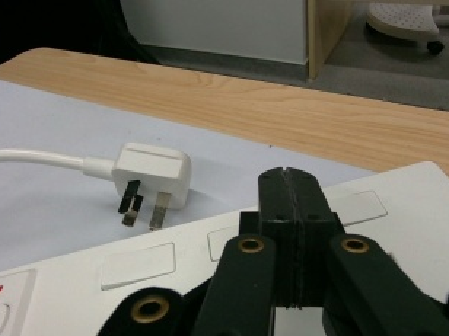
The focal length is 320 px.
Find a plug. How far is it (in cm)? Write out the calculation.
Pixel: (152, 169)
Edges: (114, 182), (187, 192)
Apparent span = sqrt((187 - 114)**2 + (192 - 182)**2) = 74 px
Real span ~ 3.6 cm
Depth = focal length * real span / apparent span = 320 * 3.6 / 74 = 15.6 cm
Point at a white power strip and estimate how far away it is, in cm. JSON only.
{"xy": [43, 304], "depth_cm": 12.1}
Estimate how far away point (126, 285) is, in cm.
12.1
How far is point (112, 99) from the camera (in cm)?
30.7
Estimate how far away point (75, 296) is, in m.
0.122
